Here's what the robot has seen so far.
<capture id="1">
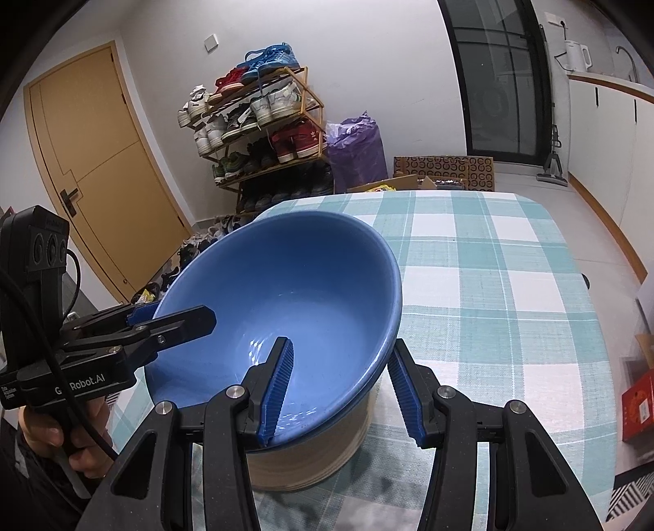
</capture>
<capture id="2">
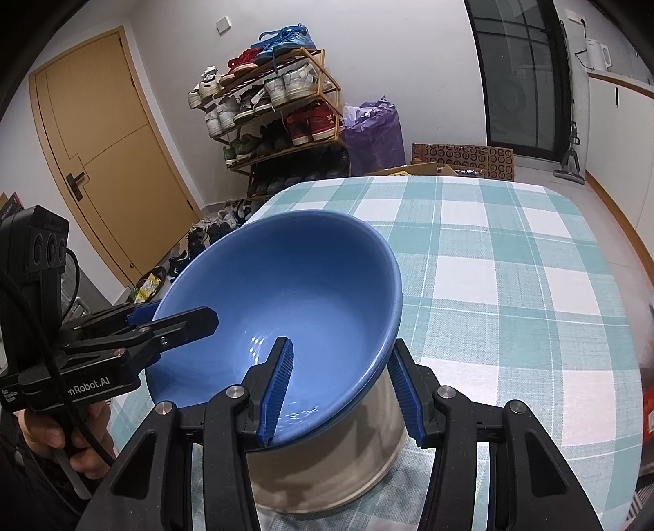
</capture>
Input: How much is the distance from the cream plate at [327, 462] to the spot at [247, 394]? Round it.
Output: ~13 cm
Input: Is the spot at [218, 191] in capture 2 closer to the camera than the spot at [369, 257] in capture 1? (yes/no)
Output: No
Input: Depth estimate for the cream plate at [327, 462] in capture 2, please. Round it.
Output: ~15 cm
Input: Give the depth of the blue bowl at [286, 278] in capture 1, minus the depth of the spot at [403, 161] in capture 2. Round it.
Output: -81 cm
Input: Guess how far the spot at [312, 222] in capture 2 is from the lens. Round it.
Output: ~19 cm
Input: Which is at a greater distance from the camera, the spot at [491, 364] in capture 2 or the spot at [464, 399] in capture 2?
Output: The spot at [491, 364] in capture 2
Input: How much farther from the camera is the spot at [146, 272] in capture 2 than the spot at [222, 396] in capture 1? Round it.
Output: 147 cm
